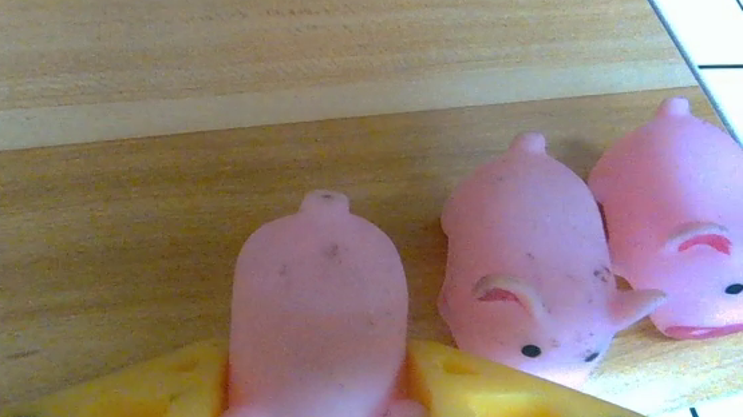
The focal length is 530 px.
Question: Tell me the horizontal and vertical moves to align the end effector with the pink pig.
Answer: Left: 0.1 centimeters, then up: 1.6 centimeters.

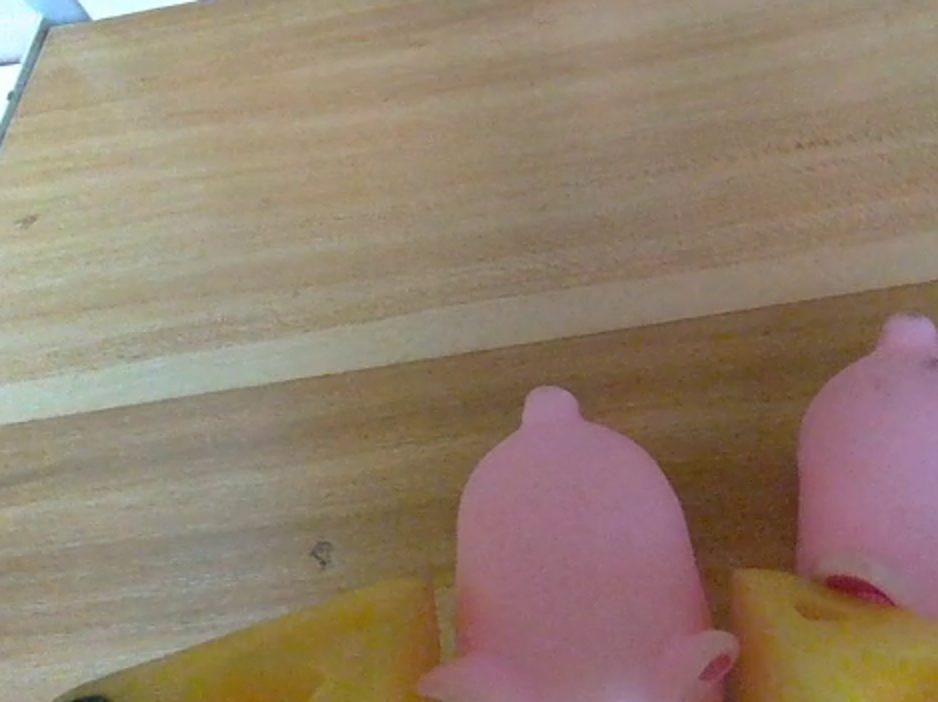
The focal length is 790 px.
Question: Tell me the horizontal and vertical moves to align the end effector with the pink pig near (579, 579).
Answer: Left: 0.0 centimeters, then up: 1.1 centimeters.

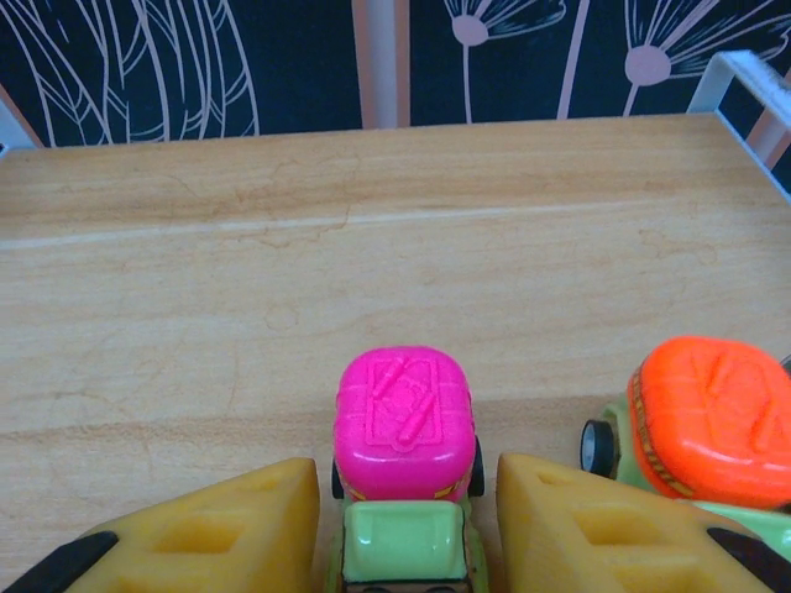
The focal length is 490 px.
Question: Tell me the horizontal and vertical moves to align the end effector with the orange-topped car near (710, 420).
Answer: Right: 5.0 centimeters, then up: 1.9 centimeters.

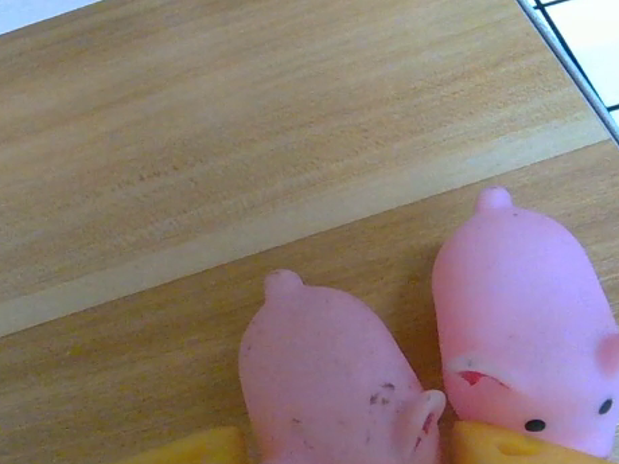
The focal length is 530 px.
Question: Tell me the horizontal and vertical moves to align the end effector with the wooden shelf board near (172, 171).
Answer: Left: 4.6 centimeters, then up: 2.9 centimeters.

